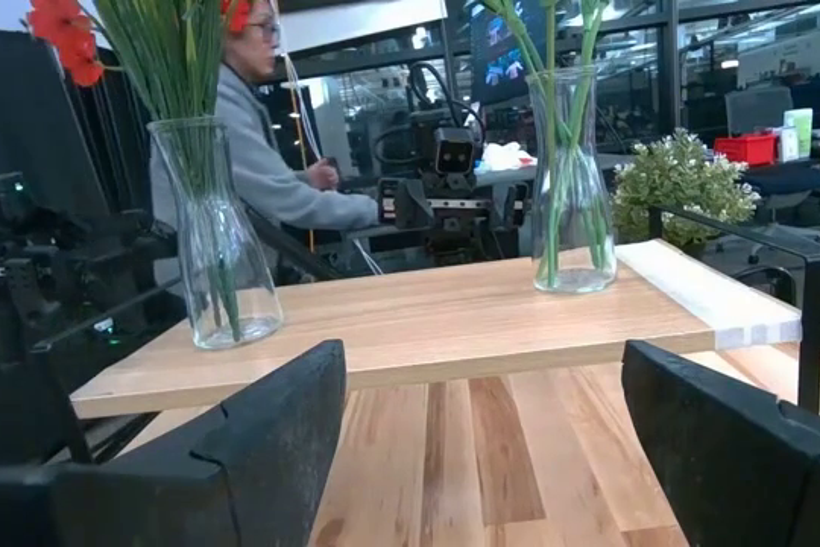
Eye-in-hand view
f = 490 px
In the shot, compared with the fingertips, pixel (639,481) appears lower.
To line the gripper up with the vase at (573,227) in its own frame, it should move 7.4 centimetres to the right and 2.9 centimetres down.
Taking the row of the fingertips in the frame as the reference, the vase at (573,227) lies above it.
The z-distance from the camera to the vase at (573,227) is 32.6 centimetres.
